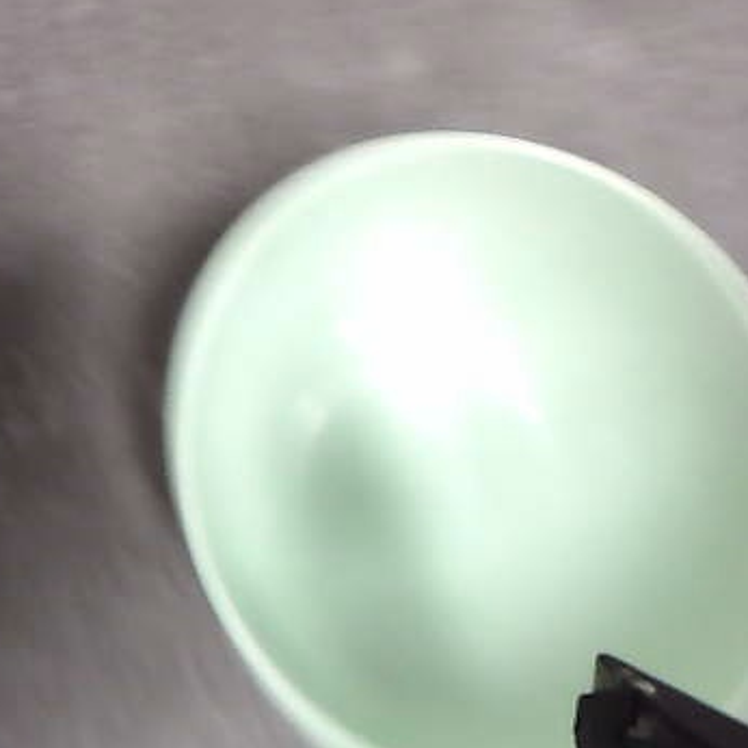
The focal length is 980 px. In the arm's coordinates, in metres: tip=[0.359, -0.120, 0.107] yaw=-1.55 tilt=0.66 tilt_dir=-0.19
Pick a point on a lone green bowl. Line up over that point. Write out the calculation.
Lone green bowl: at (481, 448)
Going straight down, the gripper lands at: (186, 731)
Offset right in the image ≈ 0.074 m
Offset up in the image ≈ 0.070 m
Image right, in the arm's axes = (cos(yaw), sin(yaw)) = (cos(-1.55), sin(-1.55)) = (0.021, -1.000)
Image up, in the arm's axes = (-sin(yaw), cos(yaw)) = (1.000, 0.021)
Move = offset right × image right + offset up × image up = 0.074 × (0.021, -1.000) + 0.070 × (1.000, 0.021) = (0.072, -0.073) m
Goal = tip + move = (0.359, -0.120) + (0.072, -0.073) = (0.431, -0.193) m
Length of the move = √(0.072² + (-0.073)²) = 0.103 m
Lined up already (within 0.02 m)? 0.103 ≥ 0.02, so no
